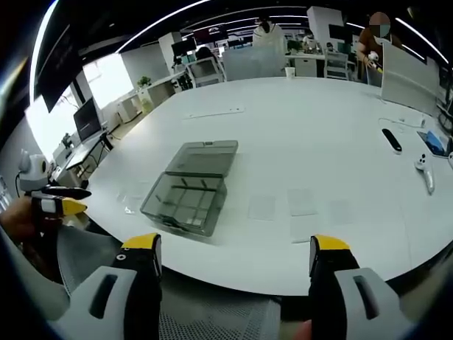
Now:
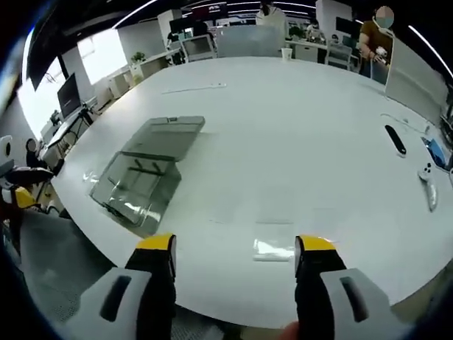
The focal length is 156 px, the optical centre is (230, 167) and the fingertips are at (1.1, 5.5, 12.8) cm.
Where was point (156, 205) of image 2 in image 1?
[212, 215]
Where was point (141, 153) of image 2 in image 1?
[185, 172]
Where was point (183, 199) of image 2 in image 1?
[230, 207]
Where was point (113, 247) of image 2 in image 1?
[171, 254]
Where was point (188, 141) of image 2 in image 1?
[228, 161]
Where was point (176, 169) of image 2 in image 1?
[224, 184]
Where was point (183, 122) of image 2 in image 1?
[218, 145]
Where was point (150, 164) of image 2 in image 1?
[198, 181]
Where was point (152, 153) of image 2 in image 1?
[197, 172]
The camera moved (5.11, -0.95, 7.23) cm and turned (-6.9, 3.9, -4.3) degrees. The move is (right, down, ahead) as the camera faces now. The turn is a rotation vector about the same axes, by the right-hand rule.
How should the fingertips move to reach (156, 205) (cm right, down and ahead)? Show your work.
Same point in image 1: (212, 215)
Lens distortion: too large to triangulate
Depth ~ 19.5 cm
Right of the camera ~ -10.3 cm
Down from the camera ~ 5.3 cm
From the fingertips = (right, down, depth) - fingertips = (-10.3, 5.3, 19.5) - (1.1, 5.5, 12.8) = (-11.4, -0.2, 6.7) cm
Would the fingertips close on that exact spot? no
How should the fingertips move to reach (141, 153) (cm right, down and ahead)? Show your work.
Same point in image 1: (185, 172)
Lens distortion: too large to triangulate
Depth ~ 27.3 cm
Right of the camera ~ -17.9 cm
Down from the camera ~ -2.9 cm
From the fingertips = (right, down, depth) - fingertips = (-17.9, -2.9, 27.3) - (1.1, 5.5, 12.8) = (-19.0, -8.4, 14.5) cm
Would the fingertips close on that exact spot? no
